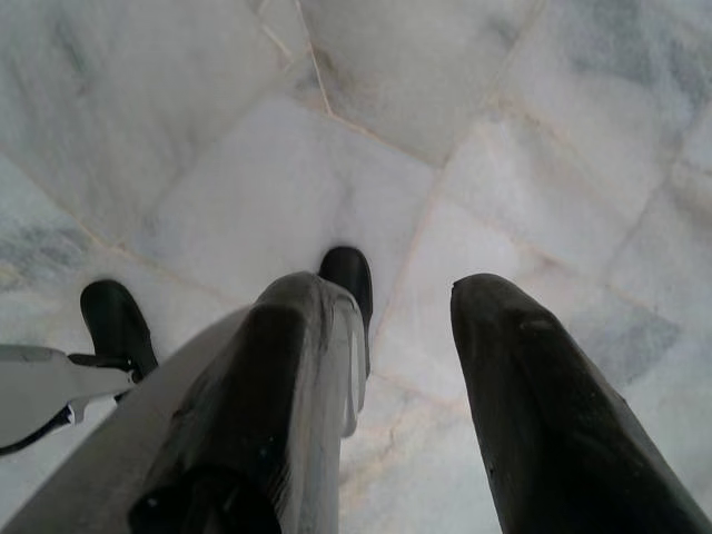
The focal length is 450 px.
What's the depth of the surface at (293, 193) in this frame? 60.3 centimetres.
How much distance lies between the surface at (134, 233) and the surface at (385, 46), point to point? 42.2 centimetres.
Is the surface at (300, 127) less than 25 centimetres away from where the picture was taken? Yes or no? No.
